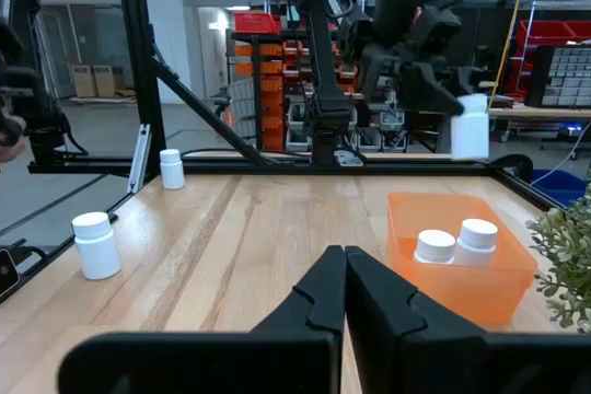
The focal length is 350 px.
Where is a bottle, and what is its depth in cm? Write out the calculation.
Position in the image: (94, 241)
Edges: (89, 214), (103, 278)
Apparent span = sqrt((103 - 89)^2 + (278 - 214)^2) = 66 px
Physical span: about 7.2 cm
Distance = focal length * physical span / apparent span = 350 * 7.2 / 66 = 38.2 cm
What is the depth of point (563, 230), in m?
0.21
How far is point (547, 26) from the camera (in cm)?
336.7
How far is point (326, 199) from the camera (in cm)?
59.9
